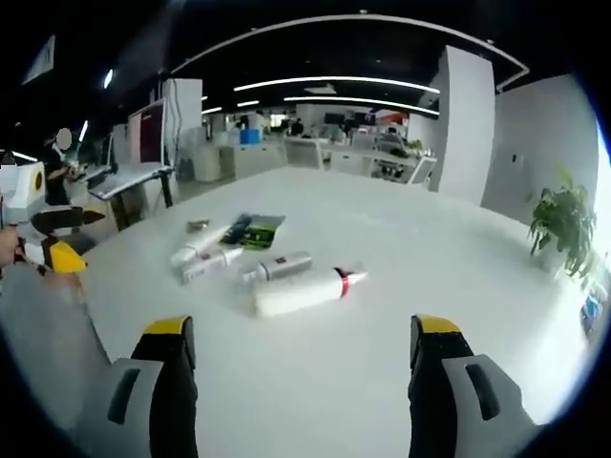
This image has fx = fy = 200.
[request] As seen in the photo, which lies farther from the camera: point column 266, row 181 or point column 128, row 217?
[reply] Point column 128, row 217
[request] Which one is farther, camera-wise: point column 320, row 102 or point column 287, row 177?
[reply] Point column 320, row 102
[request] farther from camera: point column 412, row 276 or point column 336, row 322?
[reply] Point column 412, row 276
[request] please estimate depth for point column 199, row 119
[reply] 394.1 cm
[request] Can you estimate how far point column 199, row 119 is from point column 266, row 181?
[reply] 459.4 cm
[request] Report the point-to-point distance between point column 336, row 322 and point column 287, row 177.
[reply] 79.7 cm
